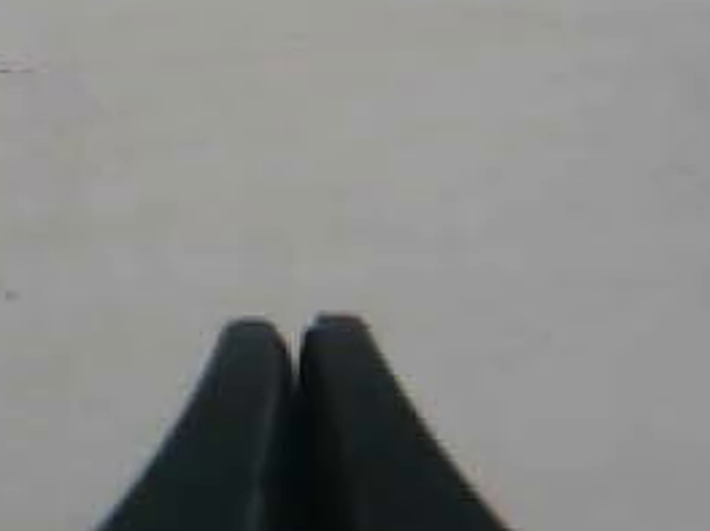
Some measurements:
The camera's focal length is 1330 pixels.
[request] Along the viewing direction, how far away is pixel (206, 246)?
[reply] 39.1 cm.
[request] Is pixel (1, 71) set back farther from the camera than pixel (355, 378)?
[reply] yep
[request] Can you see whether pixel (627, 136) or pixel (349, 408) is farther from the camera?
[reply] I think pixel (627, 136).
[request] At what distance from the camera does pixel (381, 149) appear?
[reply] Looks like 41.7 cm.
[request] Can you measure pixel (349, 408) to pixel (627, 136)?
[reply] The distance is about 32.4 cm.
